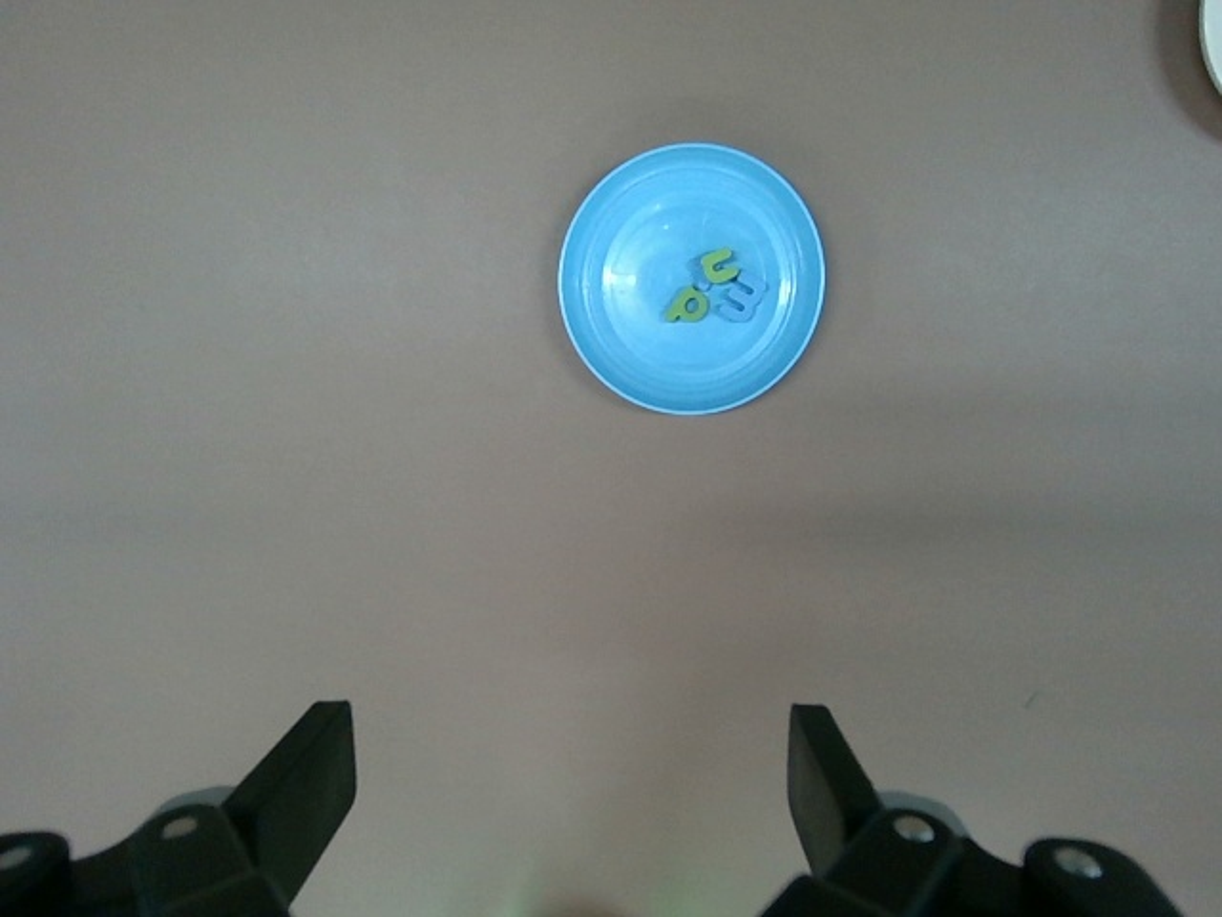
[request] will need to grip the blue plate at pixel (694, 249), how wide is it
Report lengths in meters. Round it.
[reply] I'd say 0.20 m.
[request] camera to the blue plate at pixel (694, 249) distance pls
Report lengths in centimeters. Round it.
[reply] It's 57 cm away.
